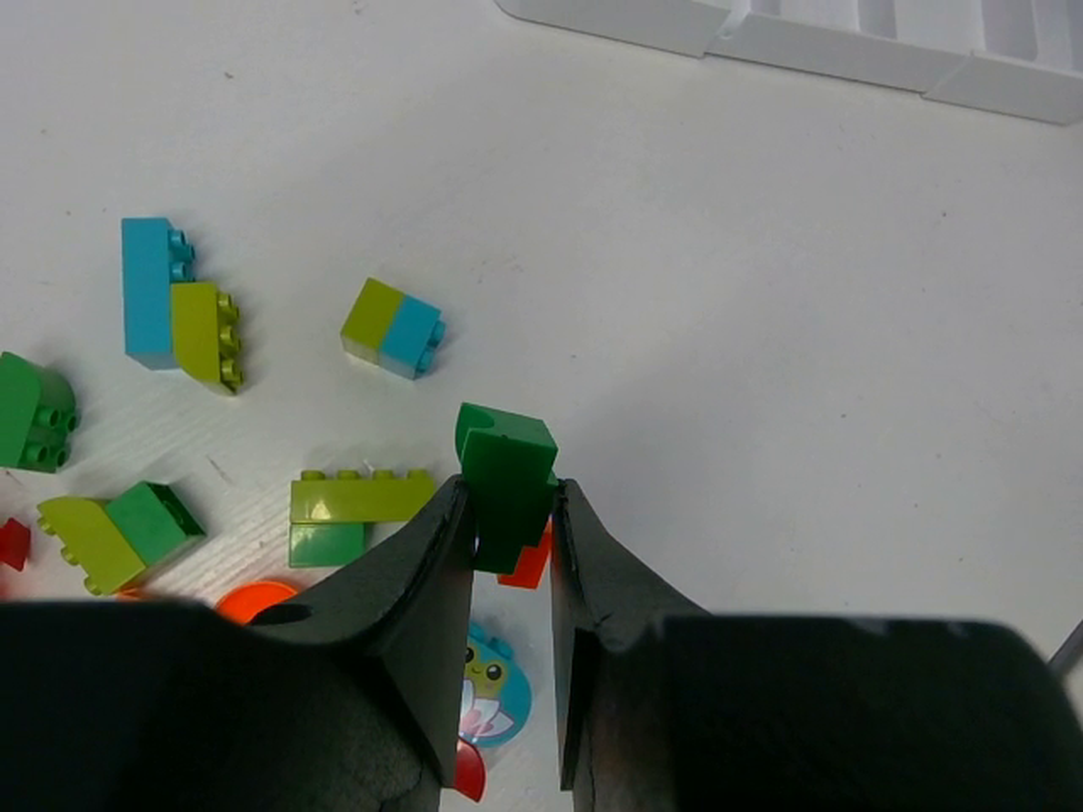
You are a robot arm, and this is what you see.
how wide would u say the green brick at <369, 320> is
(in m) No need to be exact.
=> About 0.02 m
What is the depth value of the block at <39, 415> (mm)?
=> About 278 mm
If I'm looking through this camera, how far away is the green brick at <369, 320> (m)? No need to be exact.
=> About 0.31 m
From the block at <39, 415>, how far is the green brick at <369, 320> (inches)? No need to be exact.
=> About 6 in
